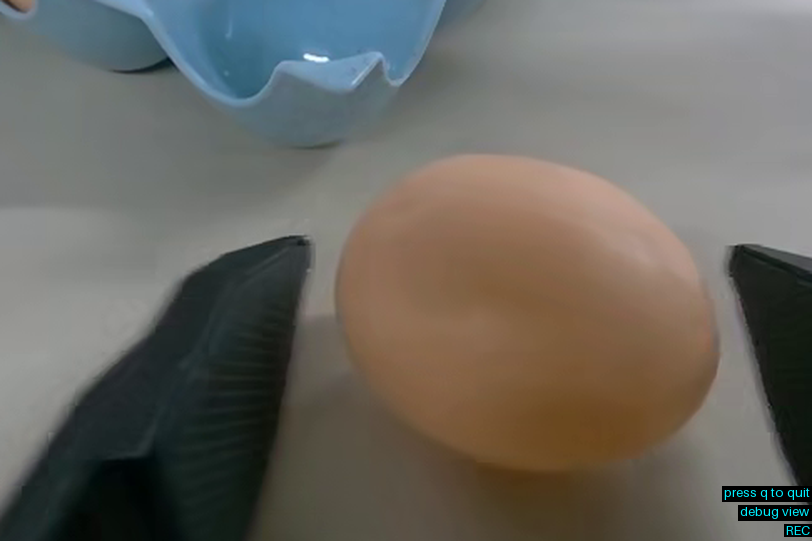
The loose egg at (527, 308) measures 2.0 inches across.
